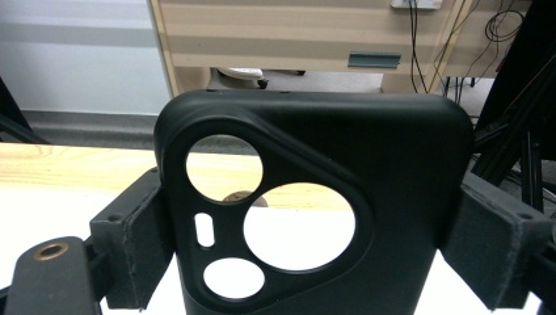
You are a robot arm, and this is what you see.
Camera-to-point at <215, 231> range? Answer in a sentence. Its depth is about 78 millimetres.
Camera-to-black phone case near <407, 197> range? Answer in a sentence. Its depth is about 75 millimetres.
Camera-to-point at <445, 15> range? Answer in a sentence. Its depth is about 1080 millimetres.
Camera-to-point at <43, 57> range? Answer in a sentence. Its depth is about 1264 millimetres.
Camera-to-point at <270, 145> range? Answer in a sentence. Its depth is about 70 millimetres.
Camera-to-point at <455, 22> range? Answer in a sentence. Its depth is about 1096 millimetres.
